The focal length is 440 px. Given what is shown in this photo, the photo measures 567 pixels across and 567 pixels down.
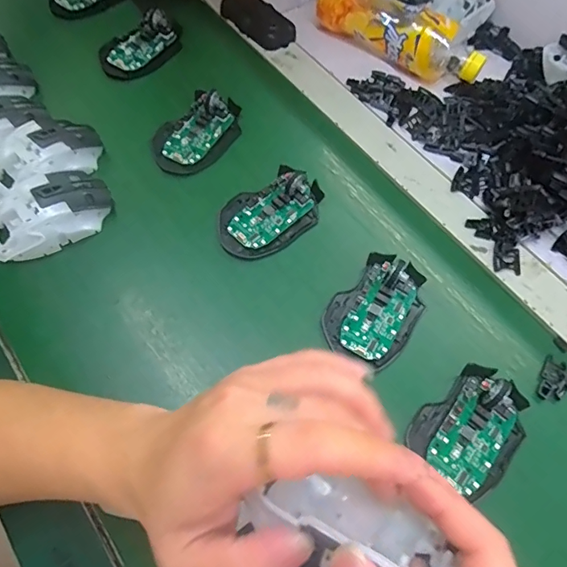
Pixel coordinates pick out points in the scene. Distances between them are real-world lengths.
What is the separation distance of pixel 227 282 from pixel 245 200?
0.095 meters

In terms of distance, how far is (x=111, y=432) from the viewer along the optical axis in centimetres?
24.5

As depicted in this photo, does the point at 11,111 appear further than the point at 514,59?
No

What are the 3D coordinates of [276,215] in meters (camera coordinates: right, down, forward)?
(-0.007, -0.068, 0.441)

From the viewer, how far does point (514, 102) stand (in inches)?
20.46

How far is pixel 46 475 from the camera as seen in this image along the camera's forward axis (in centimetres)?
24.0

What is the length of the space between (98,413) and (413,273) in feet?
0.965

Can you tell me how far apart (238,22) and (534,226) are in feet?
1.415

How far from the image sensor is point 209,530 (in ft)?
0.623

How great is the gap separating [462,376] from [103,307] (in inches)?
12.64

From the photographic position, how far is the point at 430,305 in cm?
41.7

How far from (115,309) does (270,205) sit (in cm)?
17.7

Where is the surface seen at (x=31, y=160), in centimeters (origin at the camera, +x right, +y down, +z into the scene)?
(-24.0, -11.6, 41.8)

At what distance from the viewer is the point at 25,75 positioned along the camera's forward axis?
49.3 cm

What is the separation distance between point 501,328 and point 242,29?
1.544 feet

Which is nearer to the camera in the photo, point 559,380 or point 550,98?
point 559,380

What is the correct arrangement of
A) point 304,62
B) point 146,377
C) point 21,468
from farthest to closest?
point 304,62
point 146,377
point 21,468

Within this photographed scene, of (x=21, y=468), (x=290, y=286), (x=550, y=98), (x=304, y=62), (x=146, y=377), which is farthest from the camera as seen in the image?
(x=304, y=62)

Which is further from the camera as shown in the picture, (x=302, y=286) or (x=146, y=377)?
(x=302, y=286)

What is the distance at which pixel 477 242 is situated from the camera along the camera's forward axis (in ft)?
1.495

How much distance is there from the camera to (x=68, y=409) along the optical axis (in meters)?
0.260

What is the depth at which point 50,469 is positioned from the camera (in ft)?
0.779

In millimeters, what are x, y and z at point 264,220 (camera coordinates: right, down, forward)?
(-19, -63, 438)
